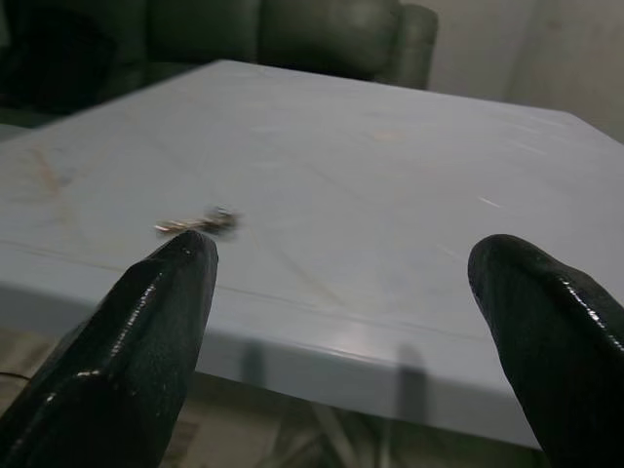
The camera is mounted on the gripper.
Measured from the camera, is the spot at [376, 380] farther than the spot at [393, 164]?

no

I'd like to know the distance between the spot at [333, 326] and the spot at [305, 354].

24 millimeters

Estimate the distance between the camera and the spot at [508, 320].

84 millimeters

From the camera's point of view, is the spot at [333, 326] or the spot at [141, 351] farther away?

the spot at [333, 326]

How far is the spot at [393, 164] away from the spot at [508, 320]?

356 millimeters

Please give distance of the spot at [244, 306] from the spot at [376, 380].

80 millimeters

